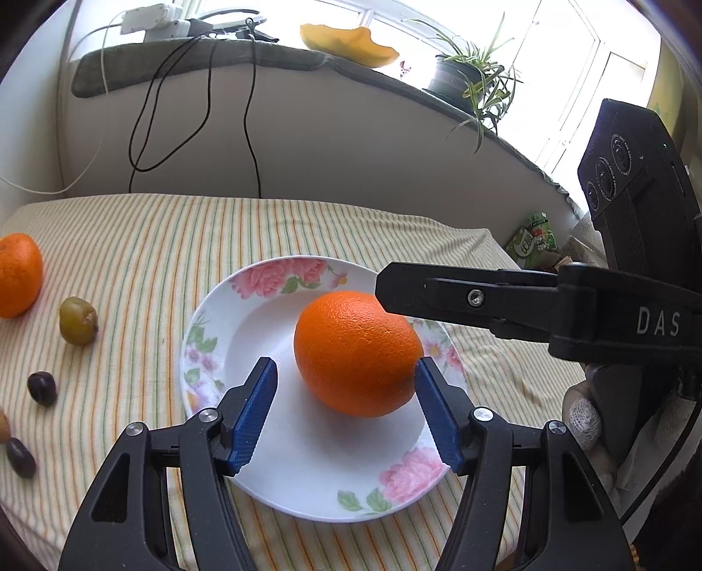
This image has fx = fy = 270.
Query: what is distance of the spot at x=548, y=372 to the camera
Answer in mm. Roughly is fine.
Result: 255 millimeters.
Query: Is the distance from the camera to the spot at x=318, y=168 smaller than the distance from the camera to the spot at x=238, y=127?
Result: No.
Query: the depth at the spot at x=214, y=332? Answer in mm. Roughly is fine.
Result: 142 millimeters.
